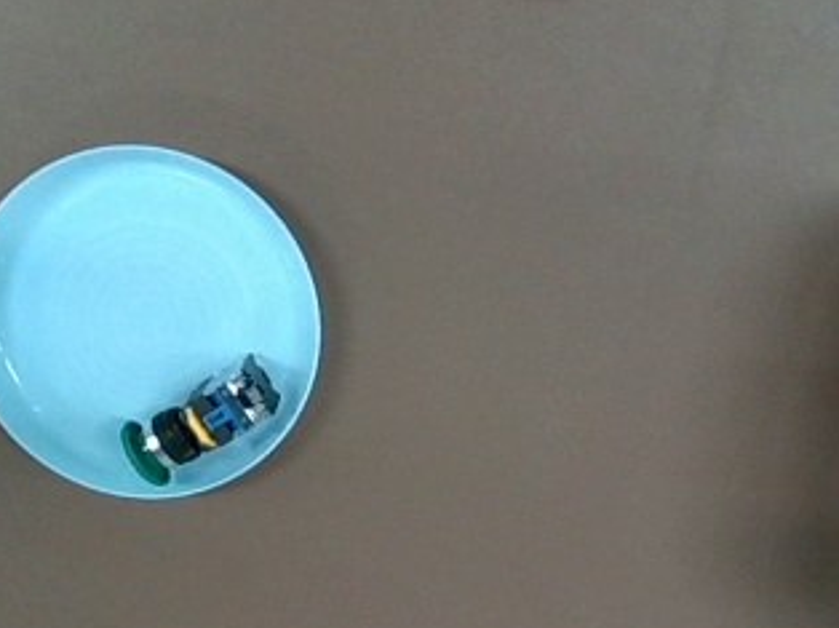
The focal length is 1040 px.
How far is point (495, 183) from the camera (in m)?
0.530
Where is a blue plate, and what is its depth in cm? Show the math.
Pixel: (97, 303)
Edge pixels: (141, 145), (141, 498)
Apparent size = 498 - 145 = 353 px
True size ≈ 18.4 cm
Depth = focal length × true size / apparent size = 1040 × 18.4 / 353 = 54.2 cm
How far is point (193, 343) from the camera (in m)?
0.549
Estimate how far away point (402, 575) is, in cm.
58.4
